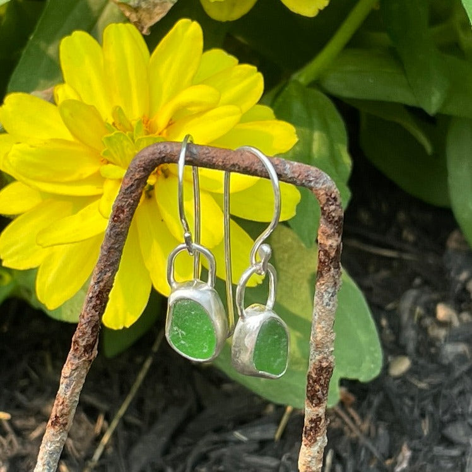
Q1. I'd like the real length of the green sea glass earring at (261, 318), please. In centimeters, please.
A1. 3.4

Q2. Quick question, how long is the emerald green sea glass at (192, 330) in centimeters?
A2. 1.0

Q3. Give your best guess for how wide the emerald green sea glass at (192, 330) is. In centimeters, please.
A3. 0.7

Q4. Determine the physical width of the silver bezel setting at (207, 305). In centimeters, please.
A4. 1.0

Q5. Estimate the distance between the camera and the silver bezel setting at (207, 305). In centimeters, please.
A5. 15.7

